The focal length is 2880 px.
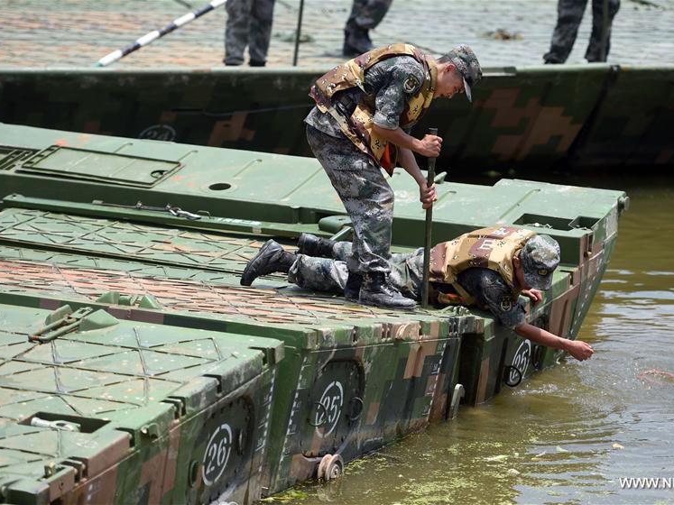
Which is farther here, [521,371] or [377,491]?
[521,371]

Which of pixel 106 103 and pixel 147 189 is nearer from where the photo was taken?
pixel 147 189

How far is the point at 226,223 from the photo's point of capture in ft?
50.2

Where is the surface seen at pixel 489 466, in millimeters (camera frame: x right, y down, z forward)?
(652, 917, 12301)

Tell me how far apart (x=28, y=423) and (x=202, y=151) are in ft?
28.4

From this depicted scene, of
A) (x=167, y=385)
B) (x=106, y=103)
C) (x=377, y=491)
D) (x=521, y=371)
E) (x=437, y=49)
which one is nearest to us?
(x=167, y=385)

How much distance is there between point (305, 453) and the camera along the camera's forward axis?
437 inches

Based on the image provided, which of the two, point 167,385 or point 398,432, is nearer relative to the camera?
point 167,385

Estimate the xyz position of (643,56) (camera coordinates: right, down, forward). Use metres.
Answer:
(3.12, -2.00, 29.27)

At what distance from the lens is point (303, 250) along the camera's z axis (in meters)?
13.5

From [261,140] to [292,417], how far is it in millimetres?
12937

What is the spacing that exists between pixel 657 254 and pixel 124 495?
13.4m

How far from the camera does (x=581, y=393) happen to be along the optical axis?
14650 mm

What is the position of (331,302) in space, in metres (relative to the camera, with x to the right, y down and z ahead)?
(-0.02, 0.22, 12.54)

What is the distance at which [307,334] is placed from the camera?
10290mm

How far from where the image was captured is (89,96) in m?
21.8

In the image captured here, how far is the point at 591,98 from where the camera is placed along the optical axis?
25.1 metres

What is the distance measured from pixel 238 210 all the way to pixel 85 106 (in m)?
6.54

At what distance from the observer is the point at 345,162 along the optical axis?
12672 millimetres

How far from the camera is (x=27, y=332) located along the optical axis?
32.2 ft

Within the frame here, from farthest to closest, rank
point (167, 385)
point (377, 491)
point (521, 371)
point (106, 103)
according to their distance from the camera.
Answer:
point (106, 103) > point (521, 371) > point (377, 491) > point (167, 385)

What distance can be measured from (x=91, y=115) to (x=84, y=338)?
1243cm

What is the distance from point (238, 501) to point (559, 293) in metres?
4.85
